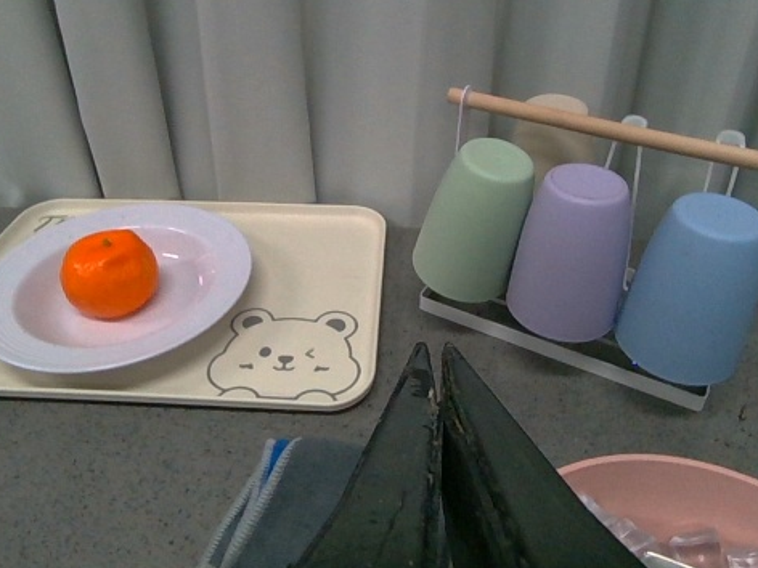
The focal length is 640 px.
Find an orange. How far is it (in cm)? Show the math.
Location: (110, 268)
Edges: (60, 274), (158, 274)
Size in pixels = 158 - 60 = 98 px
True size ≈ 7.6 cm
Depth = focal length × true size / size in pixels = 640 × 7.6 / 98 = 49.6 cm
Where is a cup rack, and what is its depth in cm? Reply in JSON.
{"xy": [601, 357], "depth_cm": 48.1}
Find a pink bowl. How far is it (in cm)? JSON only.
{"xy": [665, 493], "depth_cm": 30.4}
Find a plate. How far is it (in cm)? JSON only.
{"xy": [23, 320], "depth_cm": 50.4}
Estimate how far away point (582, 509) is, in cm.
6.7
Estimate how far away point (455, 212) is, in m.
0.45
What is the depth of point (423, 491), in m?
0.07
